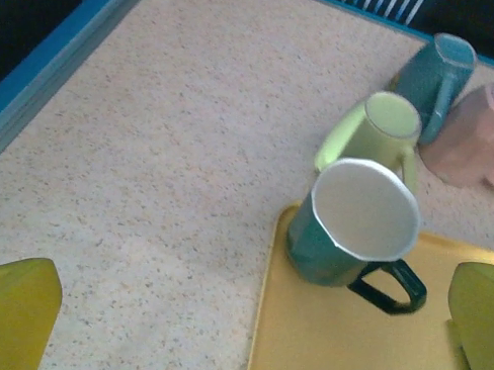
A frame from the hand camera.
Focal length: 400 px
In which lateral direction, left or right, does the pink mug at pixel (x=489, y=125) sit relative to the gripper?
right
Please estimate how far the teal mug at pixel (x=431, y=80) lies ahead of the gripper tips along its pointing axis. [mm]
361
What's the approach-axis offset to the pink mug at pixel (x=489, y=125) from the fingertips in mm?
294
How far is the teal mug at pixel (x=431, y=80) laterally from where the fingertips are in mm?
200 to the right
